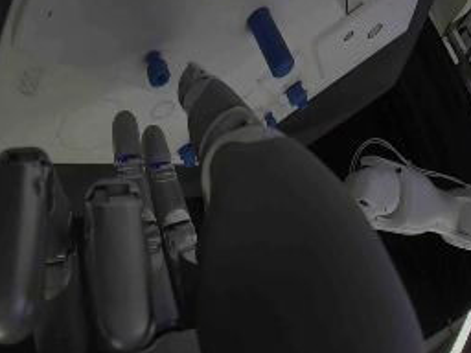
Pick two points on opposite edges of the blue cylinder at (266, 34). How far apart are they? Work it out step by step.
Real span ≈ 4.0 cm
Edges: (255, 11), (286, 74)
Span in the image = √((286 − 255)² + (74 − 11)²) = 70 px
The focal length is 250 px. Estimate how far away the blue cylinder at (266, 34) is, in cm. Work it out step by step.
Depth = focal length × real span ÷ span in the image = 250 × 4.0 ÷ 70 = 14.3 cm
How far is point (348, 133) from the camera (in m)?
1.228
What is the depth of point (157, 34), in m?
0.127
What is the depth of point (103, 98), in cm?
15.6
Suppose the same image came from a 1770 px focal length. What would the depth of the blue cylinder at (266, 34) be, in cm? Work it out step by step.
Depth = focal length × real span ÷ span in the image = 1770 × 4.0 ÷ 70 = 101.1 cm
